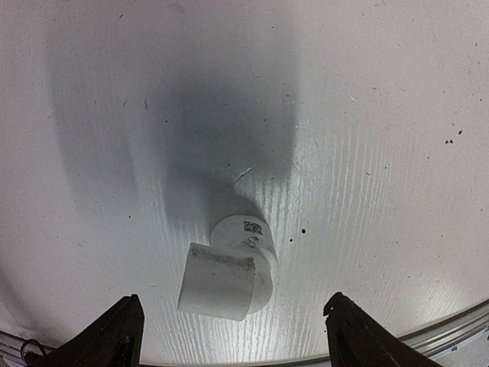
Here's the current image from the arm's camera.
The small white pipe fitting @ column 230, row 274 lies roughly 17 millimetres from the fingertips.
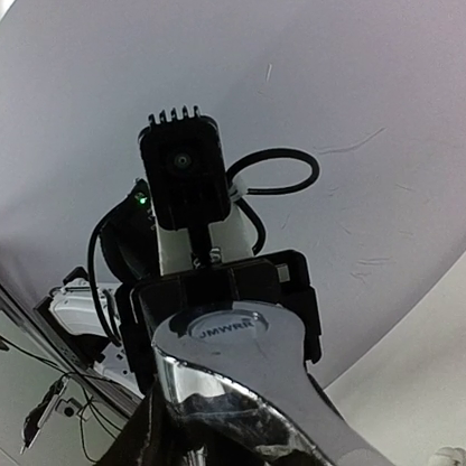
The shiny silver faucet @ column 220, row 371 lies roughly 41 millimetres from the fingertips.
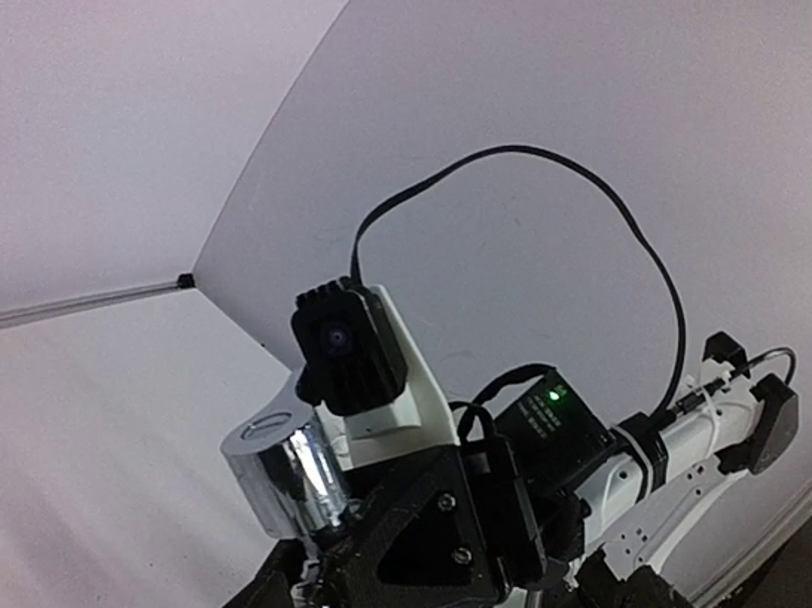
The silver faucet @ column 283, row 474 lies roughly 58 millimetres from the fingertips.
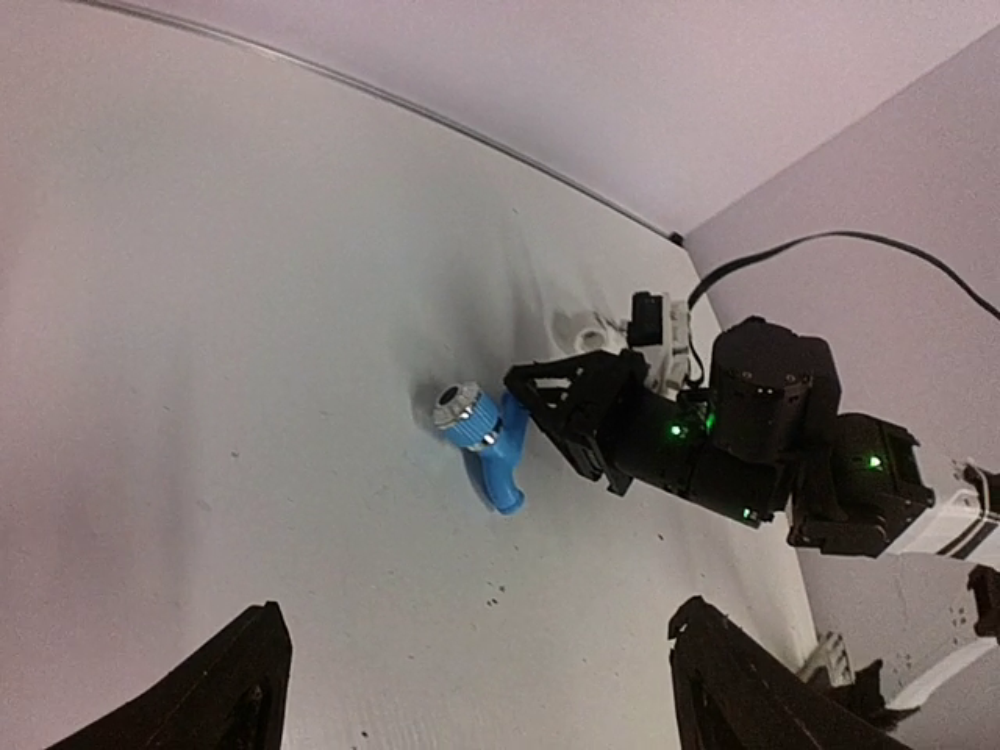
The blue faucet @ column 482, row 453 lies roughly 256 millimetres from the fingertips.
